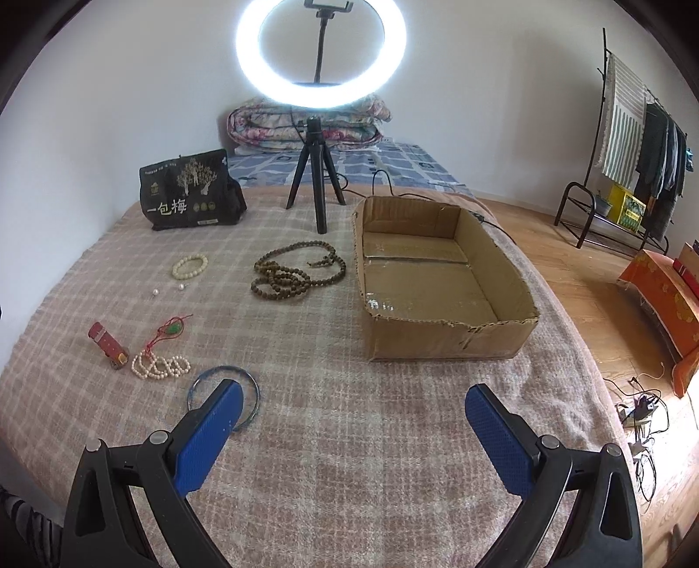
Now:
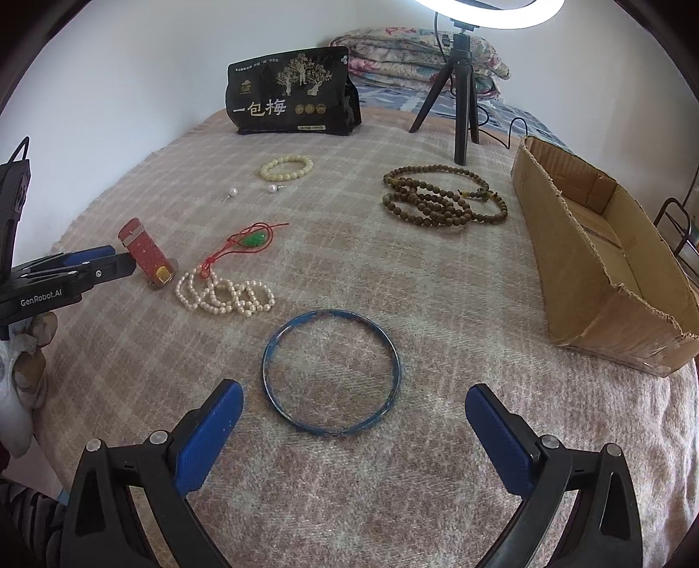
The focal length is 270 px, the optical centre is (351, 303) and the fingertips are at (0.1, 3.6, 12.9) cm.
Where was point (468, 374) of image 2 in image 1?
[300, 389]
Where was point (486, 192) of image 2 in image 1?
[330, 258]
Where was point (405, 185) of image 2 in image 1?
[267, 269]
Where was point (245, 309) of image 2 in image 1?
[174, 374]
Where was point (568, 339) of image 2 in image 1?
[371, 356]
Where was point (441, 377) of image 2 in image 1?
[283, 393]
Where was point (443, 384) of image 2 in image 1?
[285, 397]
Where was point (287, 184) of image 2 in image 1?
[191, 281]
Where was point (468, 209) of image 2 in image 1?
[308, 279]
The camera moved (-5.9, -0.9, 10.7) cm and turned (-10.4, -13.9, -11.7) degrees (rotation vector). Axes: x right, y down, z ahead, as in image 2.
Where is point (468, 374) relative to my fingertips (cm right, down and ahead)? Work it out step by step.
In image 1: (300, 389)
Lens distortion: too large to triangulate
Estimated depth: about 12.7 cm
Right of the camera: about 6.1 cm
Down from the camera: about 3.7 cm
From the fingertips = (right, down, depth) - fingertips = (6.1, 3.7, 12.7) - (0.1, 3.6, 12.9) = (6.0, 0.1, -0.2) cm
Between the fingers? no
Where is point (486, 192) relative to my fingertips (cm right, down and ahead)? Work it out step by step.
In image 1: (330, 258)
Lens distortion: too large to triangulate
Estimated depth: about 22.7 cm
Right of the camera: about 13.4 cm
Down from the camera: about -11.1 cm
From the fingertips = (right, down, depth) - fingertips = (13.4, -11.1, 22.7) - (0.1, 3.6, 12.9) = (13.3, -14.7, 9.8) cm
Between the fingers? no
